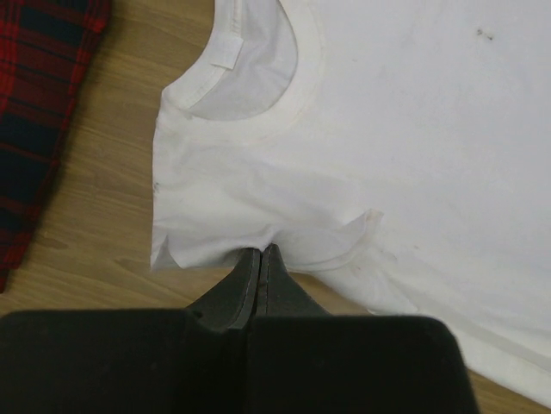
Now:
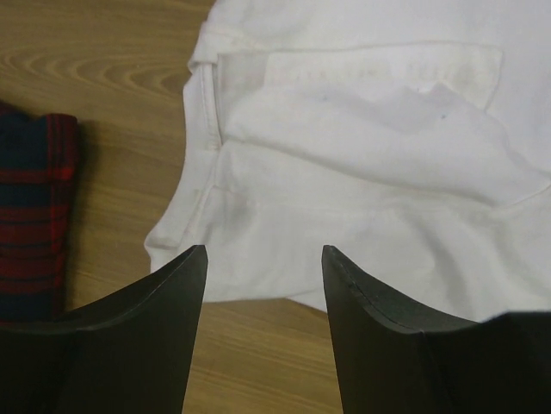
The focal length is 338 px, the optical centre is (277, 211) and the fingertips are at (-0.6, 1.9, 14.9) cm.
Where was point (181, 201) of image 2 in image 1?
[197, 72]
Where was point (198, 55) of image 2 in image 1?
out of view
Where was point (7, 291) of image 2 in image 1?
[20, 115]
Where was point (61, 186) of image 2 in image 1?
[91, 36]
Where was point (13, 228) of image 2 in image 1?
[42, 55]
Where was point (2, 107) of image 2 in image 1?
out of view
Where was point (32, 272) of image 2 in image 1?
[47, 103]
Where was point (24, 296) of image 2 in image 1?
[34, 125]
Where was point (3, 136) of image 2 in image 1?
out of view
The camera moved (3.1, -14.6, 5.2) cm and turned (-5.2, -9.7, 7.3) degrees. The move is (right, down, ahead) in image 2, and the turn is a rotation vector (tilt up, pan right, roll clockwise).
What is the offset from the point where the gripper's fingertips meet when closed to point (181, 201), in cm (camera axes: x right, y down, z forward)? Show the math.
Same point in image 1: (197, 72)
Lens distortion: small
Without the rotation = (197, 72) rotated by (5.2, 9.7, -7.3) degrees = (235, 48)
Parallax in y = 48 - 201 = -153 px
Pixels from centre = 48 - 211 = -163 px
Depth = (focal length * move down - pixels from centre * move ahead) / parallax = (338 * (-14.6) - (-163) * 5.2) / (-153) = (-4934.8 - (-847.6)) / (-153) = -4087.2 / (-153) = 26.7 cm
Right of the camera = (x - centre x) * depth / focal length = (181 - 277) * 26.7 / 338 = -7.6 cm
Down from the camera = (y - centre y) * depth / focal length = (201 - 211) * 26.7 / 338 = -0.8 cm
From the fingertips = (right, down, depth) - fingertips = (-7.6, -0.8, 26.7) - (-0.6, 1.9, 14.9) = (-7.0, -2.7, 11.8) cm
Between the fingers? no
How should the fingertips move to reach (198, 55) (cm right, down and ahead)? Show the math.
Same point in image 1: out of view, so can't triangulate
Estimated depth ≈ 23.3 cm
Right of the camera = (x - centre x) * depth / focal length = (198 - 277) * 23.3 / 338 = -5.4 cm
Down from the camera = (y - centre y) * depth / focal length = (55 - 211) * 23.3 / 338 = -10.8 cm
From the fingertips = (right, down, depth) - fingertips = (-5.4, -10.8, 23.3) - (-0.6, 1.9, 14.9) = (-4.8, -12.7, 8.4) cm
Between the fingers? no
